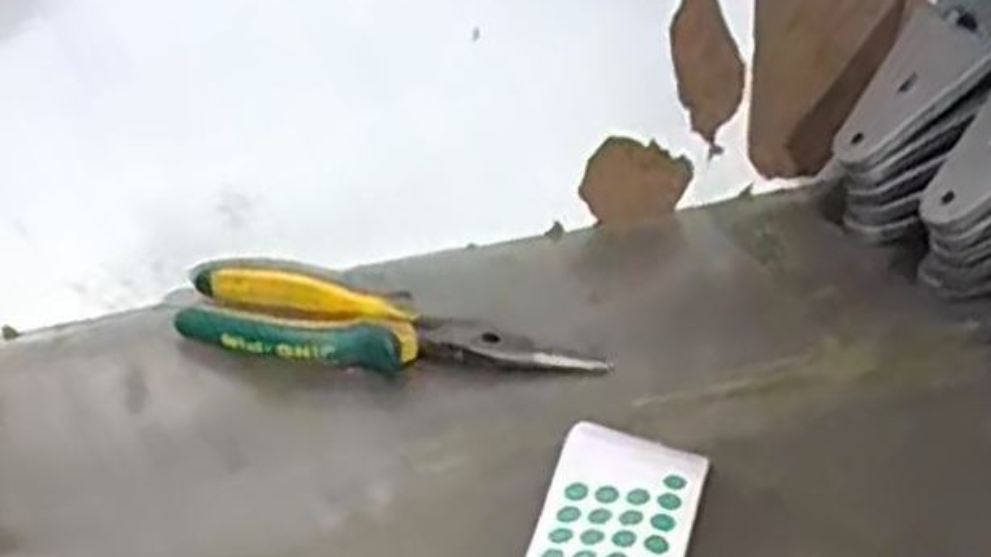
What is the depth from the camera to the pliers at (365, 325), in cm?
57.5
